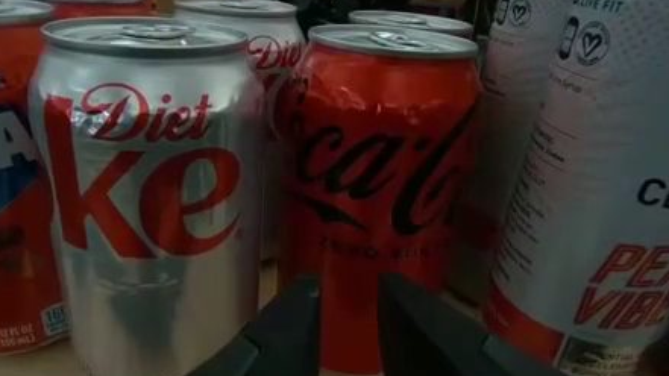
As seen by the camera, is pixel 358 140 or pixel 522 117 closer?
pixel 358 140

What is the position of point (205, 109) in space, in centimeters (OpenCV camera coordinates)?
(-3.1, -1.9, 11.9)

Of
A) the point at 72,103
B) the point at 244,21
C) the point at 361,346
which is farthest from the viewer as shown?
the point at 244,21

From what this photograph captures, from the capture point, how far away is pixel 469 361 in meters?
0.07

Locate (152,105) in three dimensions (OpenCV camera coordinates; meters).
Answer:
(-0.042, -0.019, 0.112)

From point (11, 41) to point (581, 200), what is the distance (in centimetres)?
16.7

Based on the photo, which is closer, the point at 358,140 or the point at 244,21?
the point at 358,140

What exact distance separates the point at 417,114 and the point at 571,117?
41mm

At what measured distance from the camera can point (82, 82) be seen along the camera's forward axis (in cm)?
11.1

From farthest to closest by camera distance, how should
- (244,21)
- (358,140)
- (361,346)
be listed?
(244,21), (361,346), (358,140)

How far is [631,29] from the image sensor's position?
0.12 meters

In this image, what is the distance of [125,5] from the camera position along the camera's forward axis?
201mm

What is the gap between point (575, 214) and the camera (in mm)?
140

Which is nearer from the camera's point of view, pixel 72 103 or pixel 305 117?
pixel 72 103

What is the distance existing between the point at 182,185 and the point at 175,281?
0.03 metres

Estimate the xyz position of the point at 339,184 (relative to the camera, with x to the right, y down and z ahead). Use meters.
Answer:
(0.001, -0.001, 0.151)

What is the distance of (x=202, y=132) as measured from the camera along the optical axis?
4.69 inches

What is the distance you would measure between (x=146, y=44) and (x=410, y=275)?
0.11 m

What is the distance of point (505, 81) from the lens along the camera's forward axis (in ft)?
0.67

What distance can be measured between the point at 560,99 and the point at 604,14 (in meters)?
0.02

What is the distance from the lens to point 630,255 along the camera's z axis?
5.40 inches

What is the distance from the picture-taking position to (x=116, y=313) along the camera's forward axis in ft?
0.45

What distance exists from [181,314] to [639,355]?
0.14m
